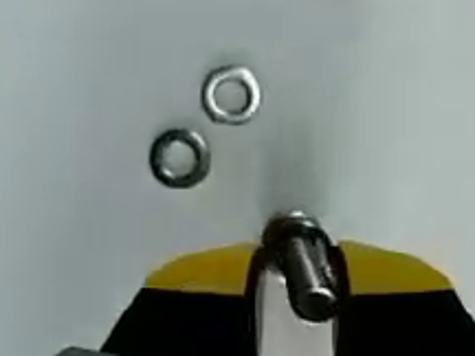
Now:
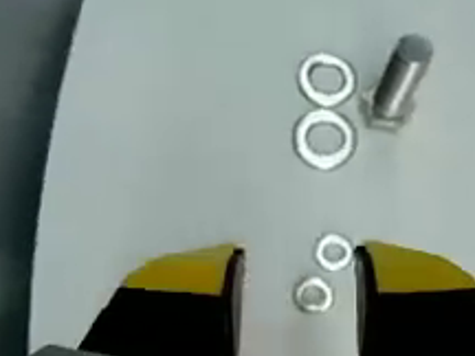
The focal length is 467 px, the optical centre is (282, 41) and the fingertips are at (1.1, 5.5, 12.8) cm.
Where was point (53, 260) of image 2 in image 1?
out of view
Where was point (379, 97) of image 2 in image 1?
out of view
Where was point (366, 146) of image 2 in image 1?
out of view
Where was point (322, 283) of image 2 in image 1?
[202, 141]
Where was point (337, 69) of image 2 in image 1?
out of view
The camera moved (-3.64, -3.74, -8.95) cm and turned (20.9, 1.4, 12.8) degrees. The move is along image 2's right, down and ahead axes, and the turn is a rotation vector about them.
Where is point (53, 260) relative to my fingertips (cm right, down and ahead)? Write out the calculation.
In image 1: out of view, so can't triangulate
Depth ≈ 21.4 cm
Right of the camera ≈ -12.6 cm
Down from the camera ≈ 12.1 cm
Offset = (right, down, depth) − fingertips = (-12.6, 12.1, 21.4) − (1.1, 5.5, 12.8) = (-13.7, 6.6, 8.6) cm
Is that point where the fingertips would close? no
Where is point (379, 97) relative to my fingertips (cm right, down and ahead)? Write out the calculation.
In image 1: out of view, so can't triangulate
Depth ≈ 25.4 cm
Right of the camera = (x − centre x) × depth / focal length = (379 − 282) × 25.4 / 467 = 5.3 cm
Down from the camera = (y − centre y) × depth / focal length = (97 − 41) × 25.4 / 467 = 3.0 cm
Offset = (right, down, depth) − fingertips = (5.3, 3.0, 25.4) − (1.1, 5.5, 12.8) = (4.2, -2.5, 12.6) cm
Is that point where the fingertips would close? no
